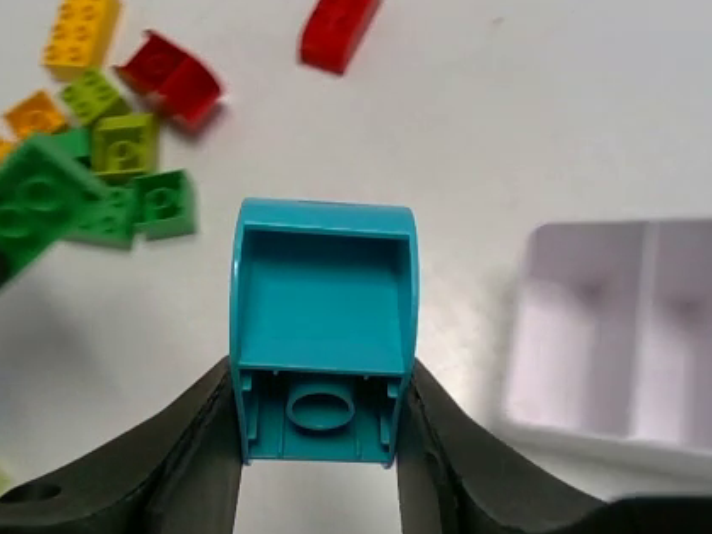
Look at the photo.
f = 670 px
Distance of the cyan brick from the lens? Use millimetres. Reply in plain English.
I'd say 128 millimetres.
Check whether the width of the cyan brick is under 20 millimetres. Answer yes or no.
no
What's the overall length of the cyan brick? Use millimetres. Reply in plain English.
It's about 53 millimetres long.
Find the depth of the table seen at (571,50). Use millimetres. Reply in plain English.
I'd estimate 408 millimetres.
